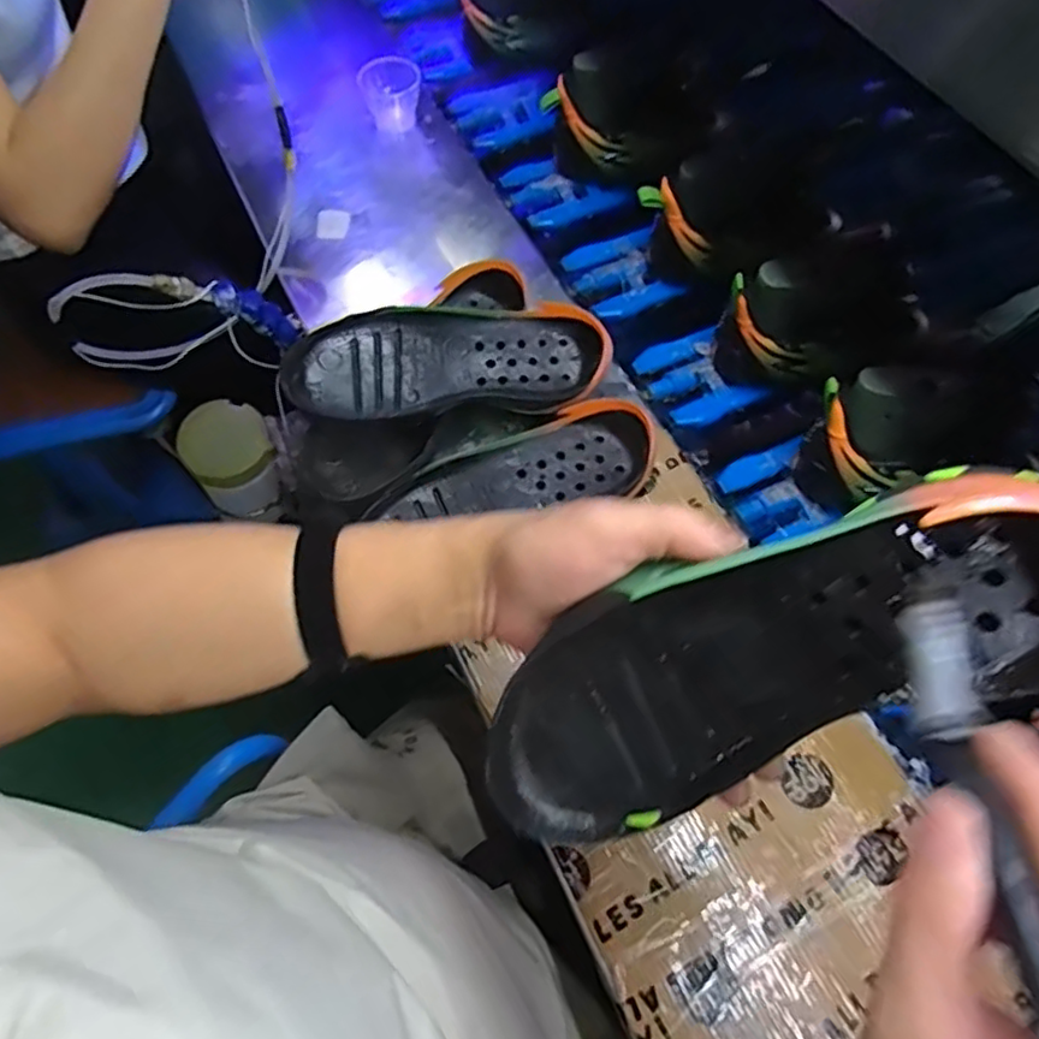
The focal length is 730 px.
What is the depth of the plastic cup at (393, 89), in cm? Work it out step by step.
Opposite edges: (390, 55), (390, 134)
Physical span ~ 8.4 cm
Span in the image = 134 - 55 = 79 px
Distance = focal length * physical span / span in the image = 730 * 8.4 / 79 = 77.6 cm
